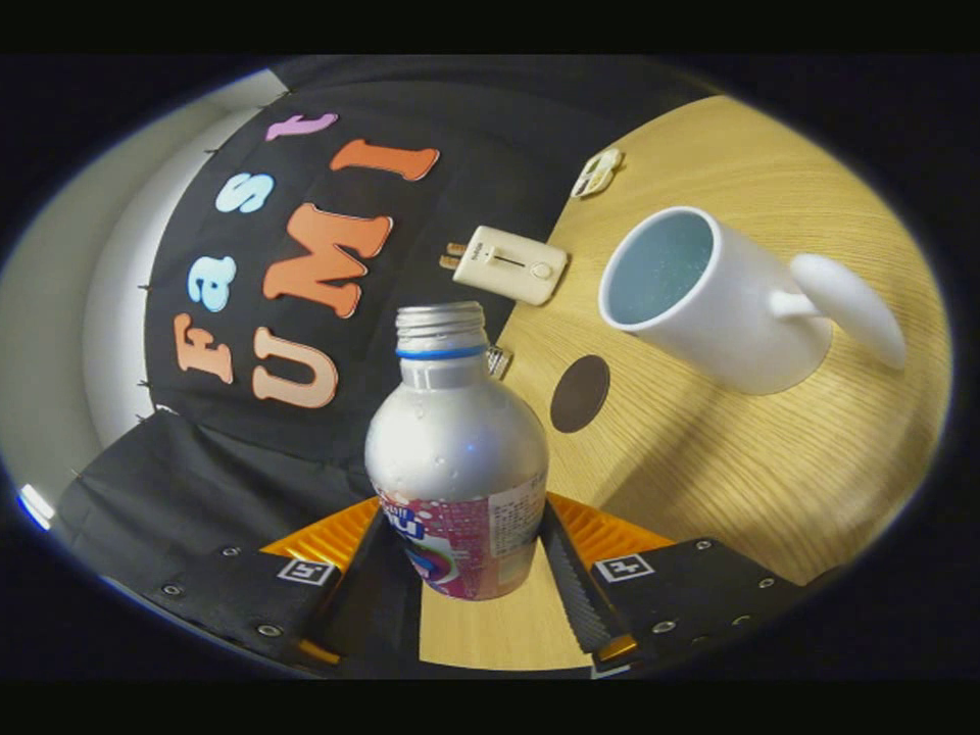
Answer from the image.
Question: Can the hand, opened 100 mm, get around the silver bottle? Return JSON.
Answer: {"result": true}

